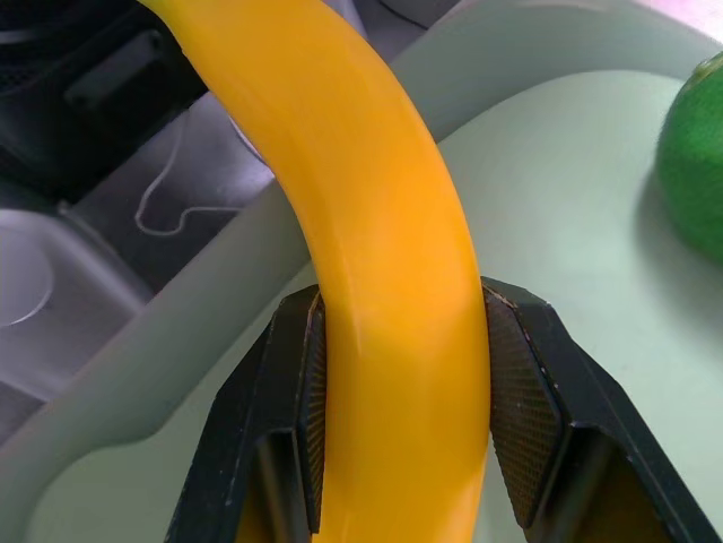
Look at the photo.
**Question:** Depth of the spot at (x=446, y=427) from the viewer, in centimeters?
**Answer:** 7.8 centimeters.

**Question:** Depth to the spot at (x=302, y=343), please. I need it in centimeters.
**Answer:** It's roughly 7.1 centimeters from the lens.

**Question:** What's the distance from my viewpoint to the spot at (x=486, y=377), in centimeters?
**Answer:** Roughly 8.2 centimeters.

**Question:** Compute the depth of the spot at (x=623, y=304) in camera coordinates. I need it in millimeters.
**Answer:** The spot at (x=623, y=304) sits about 108 millimeters away.

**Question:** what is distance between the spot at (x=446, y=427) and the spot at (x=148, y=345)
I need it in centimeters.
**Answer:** Approximately 7.4 centimeters.

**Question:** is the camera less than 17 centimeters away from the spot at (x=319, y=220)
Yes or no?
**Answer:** yes

